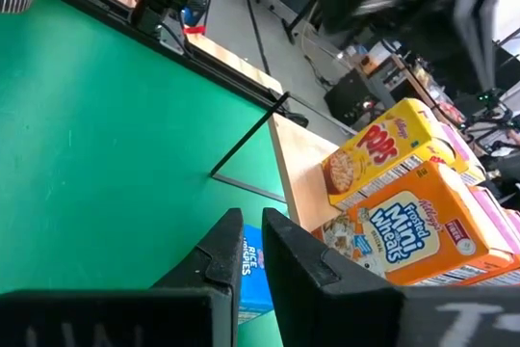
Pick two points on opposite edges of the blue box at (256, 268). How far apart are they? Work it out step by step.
Actual span ~ 7.6 cm
Endpoints: (256, 226), (256, 316)
Span in pixels = 316 - 226 = 90 px
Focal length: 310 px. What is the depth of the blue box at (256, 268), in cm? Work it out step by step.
Distance from the camera = focal length * actual span / span in pixels = 310 * 7.6 / 90 = 26.2 cm
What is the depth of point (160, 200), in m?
0.404
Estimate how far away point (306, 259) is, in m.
0.069
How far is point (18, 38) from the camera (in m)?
0.421
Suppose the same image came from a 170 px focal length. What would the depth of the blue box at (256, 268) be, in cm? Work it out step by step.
Distance from the camera = focal length * actual span / span in pixels = 170 * 7.6 / 90 = 14.4 cm
